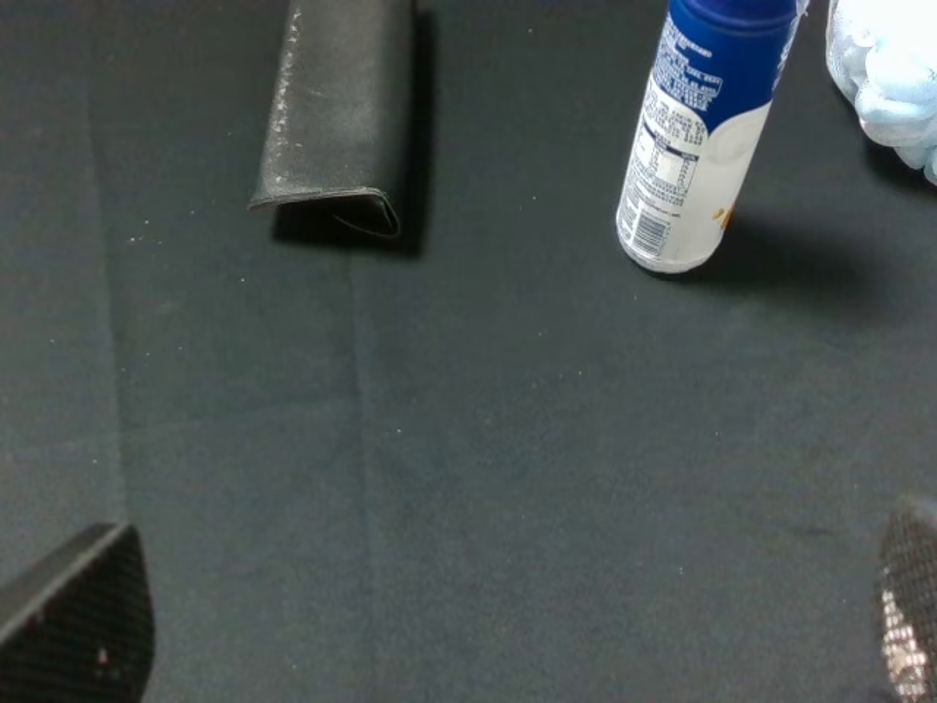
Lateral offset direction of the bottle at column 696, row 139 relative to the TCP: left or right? Right.
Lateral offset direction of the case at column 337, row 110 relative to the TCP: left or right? Left.
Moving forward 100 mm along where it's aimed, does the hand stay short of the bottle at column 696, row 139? Yes.
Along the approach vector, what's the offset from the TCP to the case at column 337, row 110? 343 mm.
